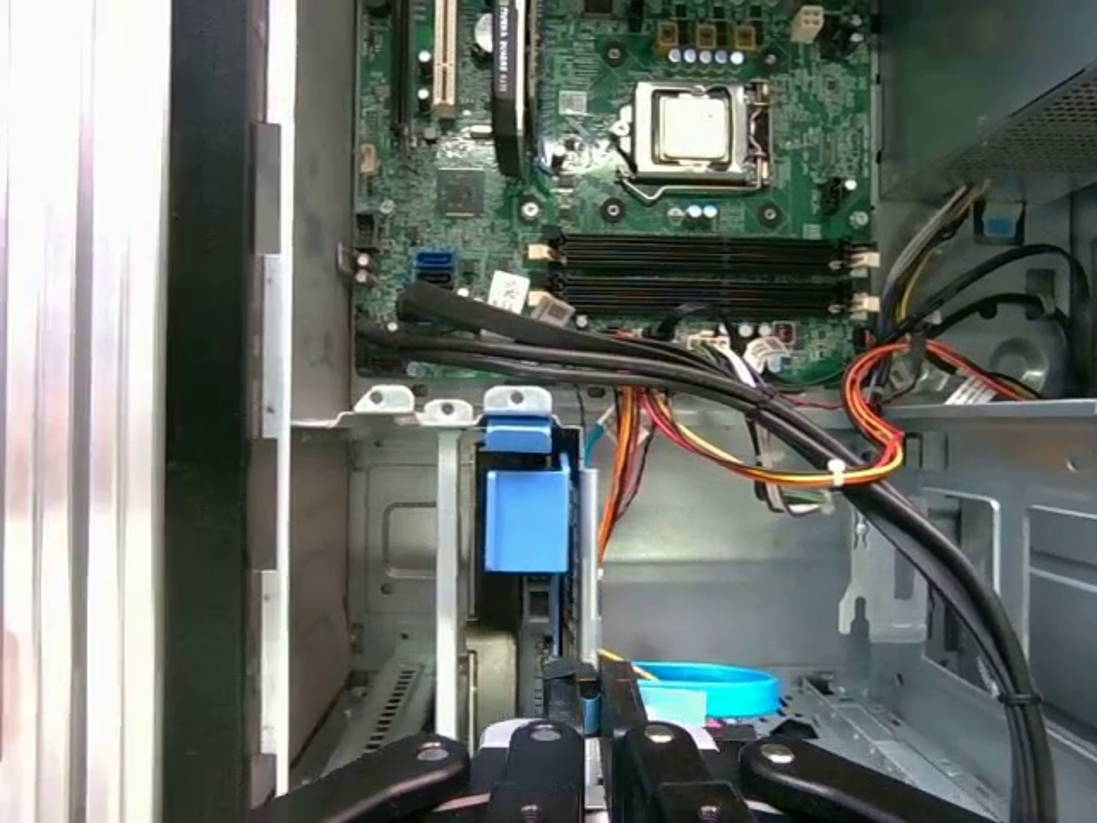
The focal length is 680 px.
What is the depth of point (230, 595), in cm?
15.6
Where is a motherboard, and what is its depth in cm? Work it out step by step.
Location: (588, 163)
Edges: (354, 186), (870, 191)
Size in the image = √((870 - 354)² + (191 - 186)²) = 516 px
Real size ≈ 24.6 cm
Distance from the camera = focal length · real size / size in the image = 680 · 24.6 / 516 = 32.4 cm
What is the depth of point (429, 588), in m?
0.327
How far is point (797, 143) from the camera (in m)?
0.323
